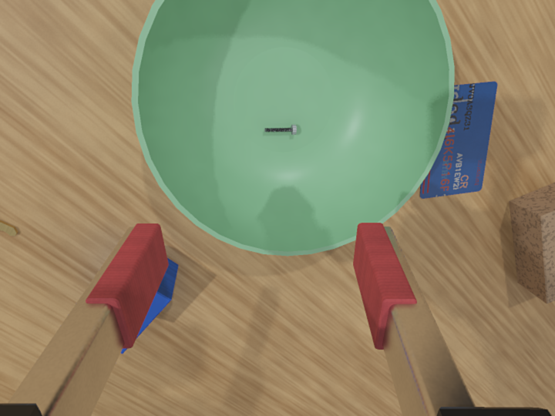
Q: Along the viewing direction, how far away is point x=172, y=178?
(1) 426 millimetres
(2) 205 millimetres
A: (2)
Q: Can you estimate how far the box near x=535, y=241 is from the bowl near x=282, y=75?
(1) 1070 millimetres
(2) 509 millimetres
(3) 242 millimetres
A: (3)
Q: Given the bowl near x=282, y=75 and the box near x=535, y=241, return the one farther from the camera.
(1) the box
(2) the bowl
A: (1)
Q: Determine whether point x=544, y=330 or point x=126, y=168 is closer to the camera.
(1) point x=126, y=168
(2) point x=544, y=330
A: (1)
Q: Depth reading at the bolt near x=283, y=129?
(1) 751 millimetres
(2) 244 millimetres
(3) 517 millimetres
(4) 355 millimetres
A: (2)
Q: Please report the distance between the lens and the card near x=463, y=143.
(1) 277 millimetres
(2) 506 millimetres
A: (1)
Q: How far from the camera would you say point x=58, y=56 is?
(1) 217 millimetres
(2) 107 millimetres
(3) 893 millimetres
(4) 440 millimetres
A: (1)
